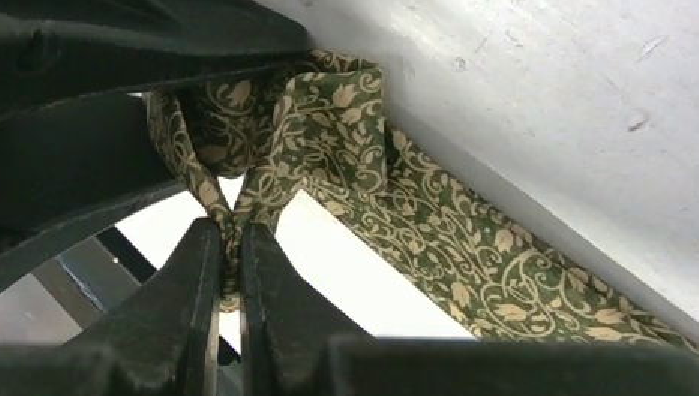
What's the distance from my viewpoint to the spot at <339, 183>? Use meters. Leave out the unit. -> 0.179
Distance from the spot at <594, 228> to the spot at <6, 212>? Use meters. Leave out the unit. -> 0.135
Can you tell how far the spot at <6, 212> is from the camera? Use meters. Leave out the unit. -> 0.142
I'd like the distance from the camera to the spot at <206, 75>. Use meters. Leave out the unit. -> 0.147
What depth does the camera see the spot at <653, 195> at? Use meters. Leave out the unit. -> 0.145
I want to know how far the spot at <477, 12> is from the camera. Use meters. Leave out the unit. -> 0.143
